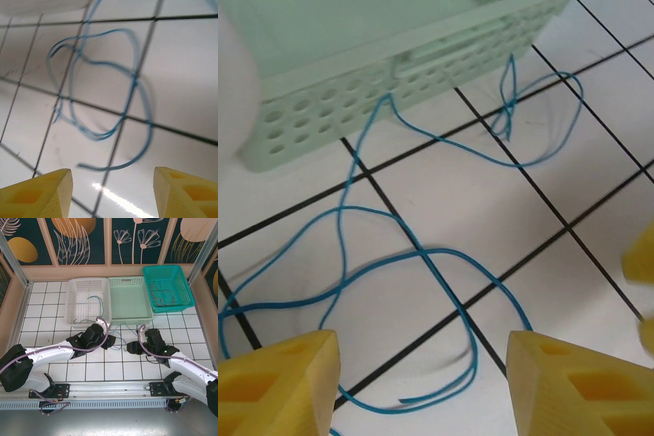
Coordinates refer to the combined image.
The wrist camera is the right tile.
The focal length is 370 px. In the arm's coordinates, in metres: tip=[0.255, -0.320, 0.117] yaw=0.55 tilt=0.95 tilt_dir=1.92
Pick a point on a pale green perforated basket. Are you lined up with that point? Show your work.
Pale green perforated basket: pixel (402, 69)
Spot straight below the gripper: (363, 372)
Error right in the picture: about 0.004 m
Error up in the picture: about 0.151 m
Picture right, in the arm's axes = (cos(yaw), sin(yaw)) = (cos(0.55), sin(0.55)) = (0.853, 0.523)
Picture up, in the arm's axes = (-sin(yaw), cos(yaw)) = (-0.523, 0.853)
Move = error right * picture right + error up * picture up = 0.004 * (0.853, 0.523) + 0.151 * (-0.523, 0.853) = (-0.076, 0.131) m
New position = tip + move = (0.255, -0.320) + (-0.076, 0.131) = (0.179, -0.189) m
Distance to move = sqrt((-0.076)^2 + 0.131^2) = 0.151 m
Lined up (within 0.02 m)? 0.151 >= 0.02, so no
